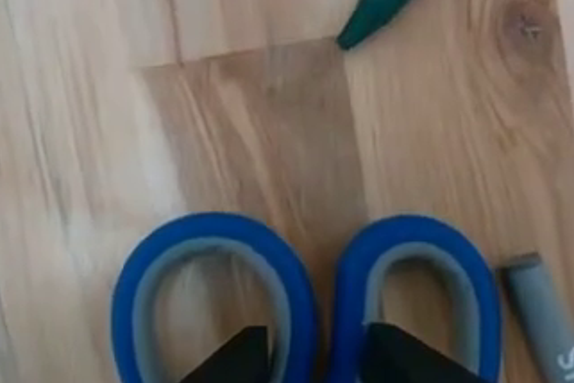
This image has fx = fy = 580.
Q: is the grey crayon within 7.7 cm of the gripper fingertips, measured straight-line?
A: yep
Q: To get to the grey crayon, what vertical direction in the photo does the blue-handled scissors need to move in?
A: down
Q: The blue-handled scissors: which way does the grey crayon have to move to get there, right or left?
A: left
